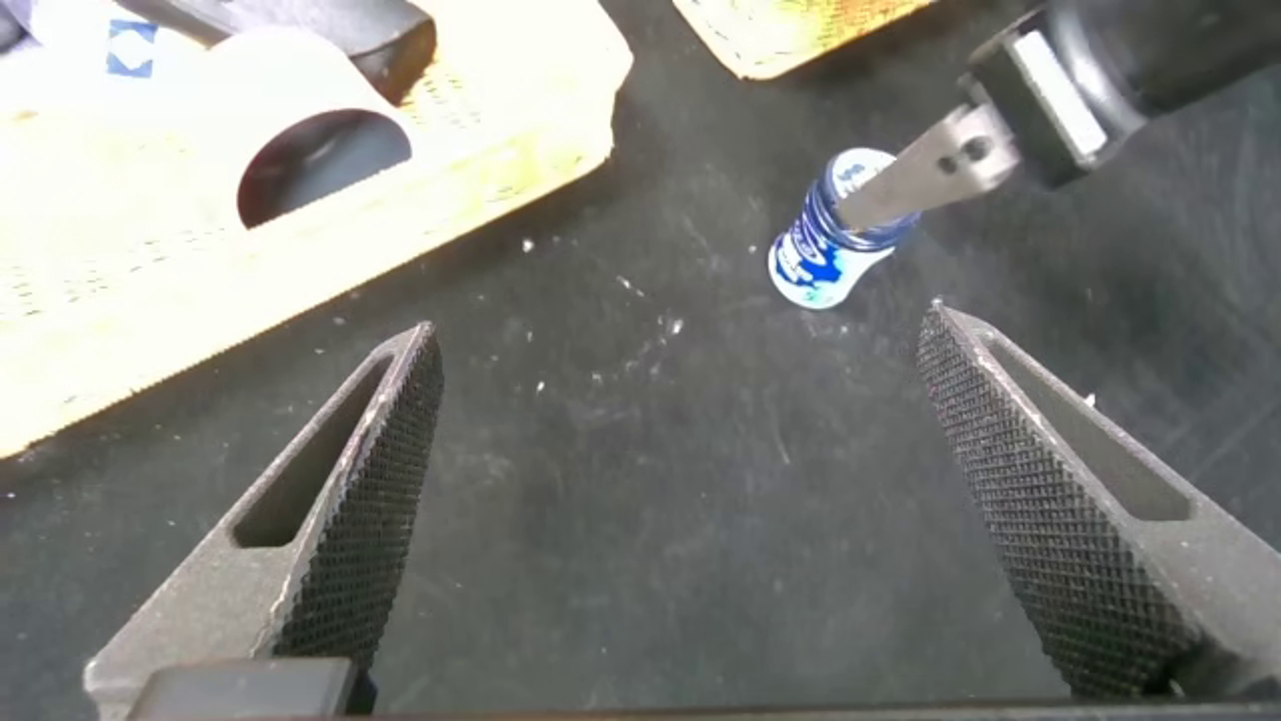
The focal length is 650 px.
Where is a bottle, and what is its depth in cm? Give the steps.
Position in the image: (825, 253)
Opposite edges: (805, 199), (880, 259)
Span in the image = sqrt((880 - 805)**2 + (259 - 199)**2) = 96 px
True span ~ 4.5 cm
Distance from the camera = focal length * true span / span in the image = 650 * 4.5 / 96 = 30.5 cm
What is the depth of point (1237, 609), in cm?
6.3
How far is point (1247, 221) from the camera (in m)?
0.421
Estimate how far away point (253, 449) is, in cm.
29.3
